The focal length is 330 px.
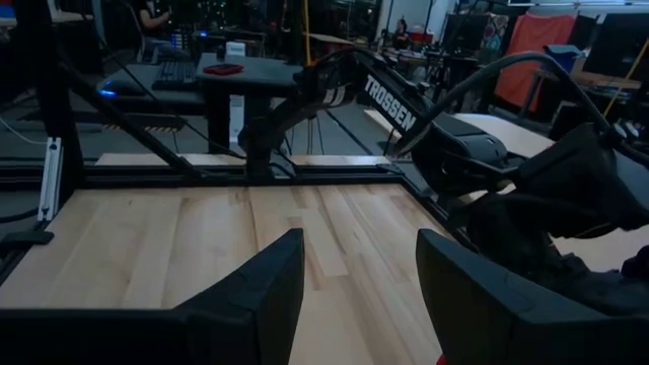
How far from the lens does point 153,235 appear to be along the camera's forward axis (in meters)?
0.558

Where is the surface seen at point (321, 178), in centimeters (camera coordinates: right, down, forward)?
(-1.2, -1.3, 80.3)

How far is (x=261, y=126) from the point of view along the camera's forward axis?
0.669 m

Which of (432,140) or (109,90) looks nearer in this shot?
(432,140)

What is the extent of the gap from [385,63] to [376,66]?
1.1 centimetres

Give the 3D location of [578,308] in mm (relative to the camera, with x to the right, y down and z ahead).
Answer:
(47, 23, 61)

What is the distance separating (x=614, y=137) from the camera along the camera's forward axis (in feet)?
0.793

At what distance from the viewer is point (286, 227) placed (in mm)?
627

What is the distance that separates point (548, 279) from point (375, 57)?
29.7 cm

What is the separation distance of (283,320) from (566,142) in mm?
264

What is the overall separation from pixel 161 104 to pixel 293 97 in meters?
0.747

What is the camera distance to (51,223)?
55.3 centimetres

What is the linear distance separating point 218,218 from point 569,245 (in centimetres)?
67.1

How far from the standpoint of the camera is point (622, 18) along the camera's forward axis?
7.489 feet

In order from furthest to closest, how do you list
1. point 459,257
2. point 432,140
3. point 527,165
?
point 432,140, point 527,165, point 459,257

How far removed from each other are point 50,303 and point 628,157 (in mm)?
622

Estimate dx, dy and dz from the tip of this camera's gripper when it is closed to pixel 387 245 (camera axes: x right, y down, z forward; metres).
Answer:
(0.102, 0.095, 0.503)

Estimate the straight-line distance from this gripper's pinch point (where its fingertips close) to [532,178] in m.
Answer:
0.216

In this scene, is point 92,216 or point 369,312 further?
point 92,216

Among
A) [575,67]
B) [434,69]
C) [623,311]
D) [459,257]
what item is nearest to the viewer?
[459,257]

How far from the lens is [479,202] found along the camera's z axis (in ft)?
0.954

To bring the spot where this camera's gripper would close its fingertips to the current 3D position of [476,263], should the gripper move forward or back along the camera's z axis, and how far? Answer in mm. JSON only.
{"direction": "back", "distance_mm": 30}

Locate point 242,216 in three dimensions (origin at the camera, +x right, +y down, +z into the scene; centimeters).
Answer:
(-16.3, 6.2, 64.1)

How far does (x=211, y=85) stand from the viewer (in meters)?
1.089

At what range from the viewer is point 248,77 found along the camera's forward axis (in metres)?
1.150

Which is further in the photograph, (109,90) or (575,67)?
(575,67)

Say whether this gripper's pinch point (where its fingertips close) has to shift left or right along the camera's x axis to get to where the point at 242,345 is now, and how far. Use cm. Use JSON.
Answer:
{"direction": "left", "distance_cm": 2.4}
